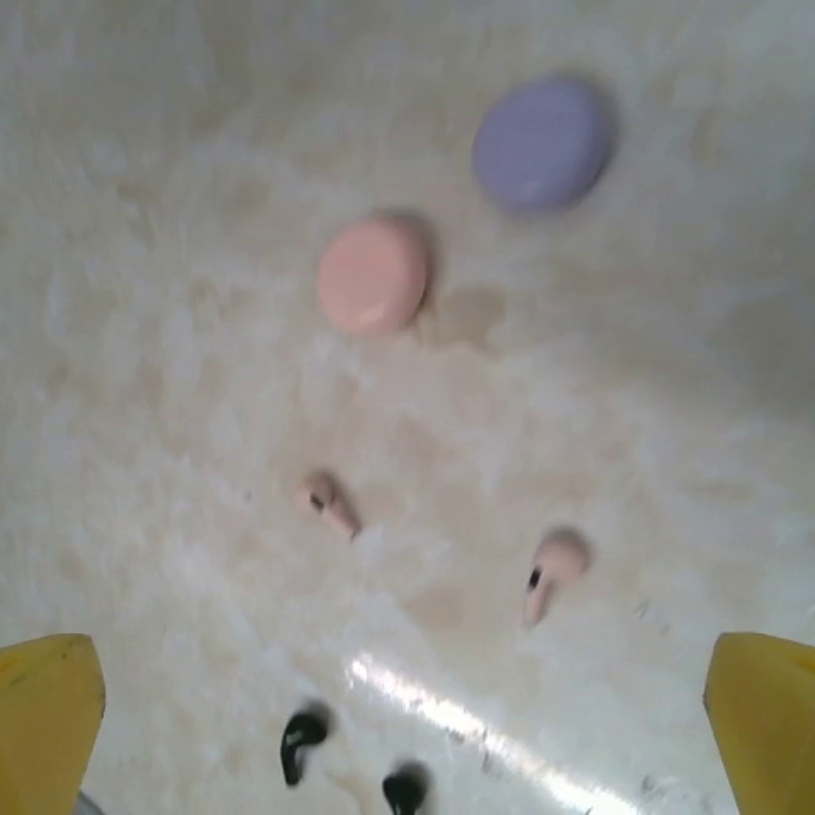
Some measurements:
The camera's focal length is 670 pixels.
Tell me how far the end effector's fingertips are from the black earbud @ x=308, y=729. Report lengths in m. I'd put it at 0.200 m.
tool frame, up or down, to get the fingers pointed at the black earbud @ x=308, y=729 To aim directly at the black earbud @ x=308, y=729, the end effector must shift, in its own frame, down.
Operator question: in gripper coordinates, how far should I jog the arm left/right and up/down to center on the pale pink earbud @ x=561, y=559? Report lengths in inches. The sideways and vertical offset from the gripper's axis to the pale pink earbud @ x=561, y=559 is 2.2 in to the right and 2.8 in down.
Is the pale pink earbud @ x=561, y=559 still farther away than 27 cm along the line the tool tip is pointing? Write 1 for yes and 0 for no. 0
